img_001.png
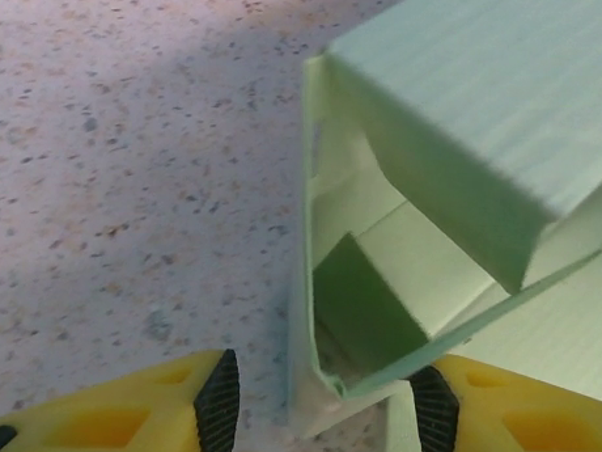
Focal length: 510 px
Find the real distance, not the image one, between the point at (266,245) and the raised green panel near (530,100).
110 mm
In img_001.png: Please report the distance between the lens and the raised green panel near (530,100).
64 mm
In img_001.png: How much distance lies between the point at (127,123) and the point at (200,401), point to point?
124 mm
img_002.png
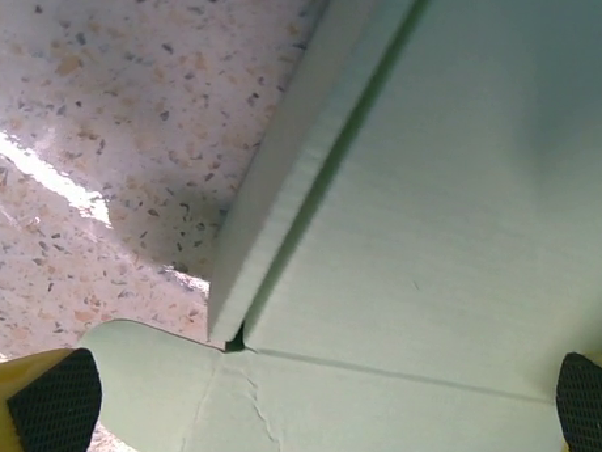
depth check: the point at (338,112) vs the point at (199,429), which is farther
The point at (199,429)
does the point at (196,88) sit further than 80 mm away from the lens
Yep
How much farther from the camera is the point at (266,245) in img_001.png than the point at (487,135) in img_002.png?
55 mm
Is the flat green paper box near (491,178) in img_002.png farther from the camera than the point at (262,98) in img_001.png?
Nope
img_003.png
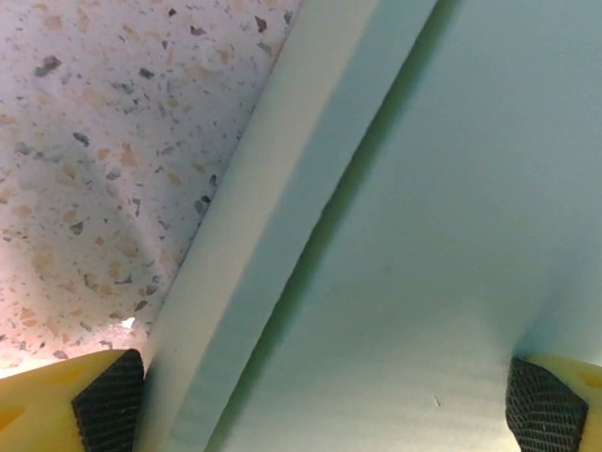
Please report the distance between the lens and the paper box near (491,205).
82 mm
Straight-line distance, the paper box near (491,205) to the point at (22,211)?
80 mm
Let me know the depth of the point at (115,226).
97 mm
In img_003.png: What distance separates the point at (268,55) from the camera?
90 mm
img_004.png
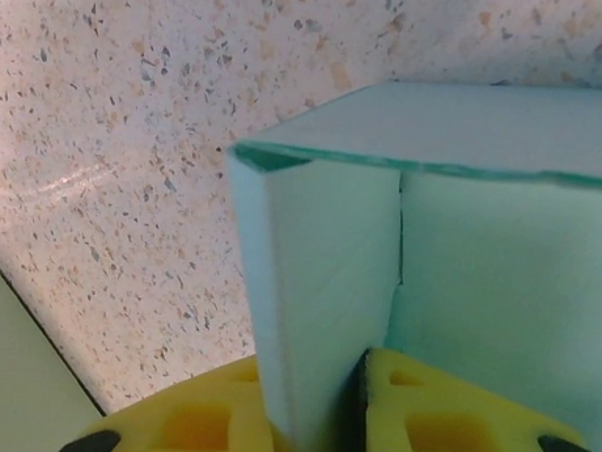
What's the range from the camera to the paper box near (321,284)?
65 mm
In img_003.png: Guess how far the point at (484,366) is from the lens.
95 mm
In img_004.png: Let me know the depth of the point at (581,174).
41 mm
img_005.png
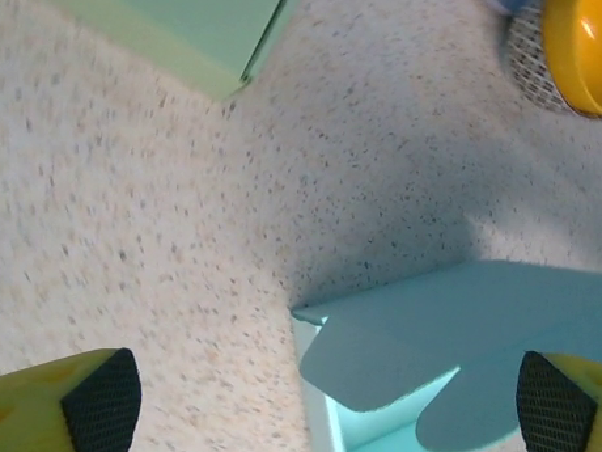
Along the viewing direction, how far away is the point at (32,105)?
255 mm
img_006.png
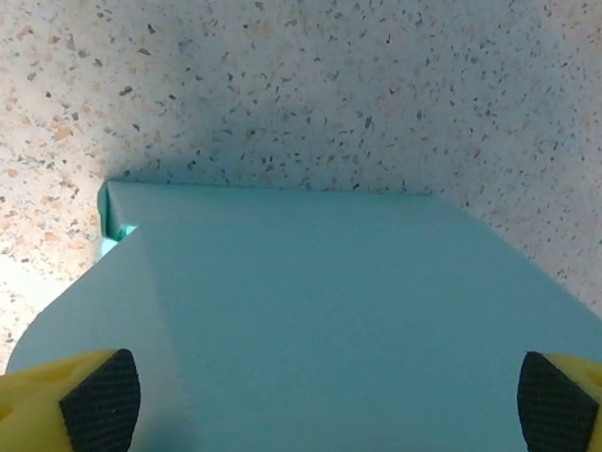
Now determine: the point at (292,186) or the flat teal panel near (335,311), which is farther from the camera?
The point at (292,186)
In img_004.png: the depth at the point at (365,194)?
73 mm
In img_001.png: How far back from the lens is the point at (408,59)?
69 mm
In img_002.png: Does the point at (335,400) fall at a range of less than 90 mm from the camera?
Nope
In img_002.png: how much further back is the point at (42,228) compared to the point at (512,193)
22 mm
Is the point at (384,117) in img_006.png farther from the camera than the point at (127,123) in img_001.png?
Yep
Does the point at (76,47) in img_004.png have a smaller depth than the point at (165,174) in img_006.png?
Yep
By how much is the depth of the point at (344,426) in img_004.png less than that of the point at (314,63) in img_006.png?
108 mm
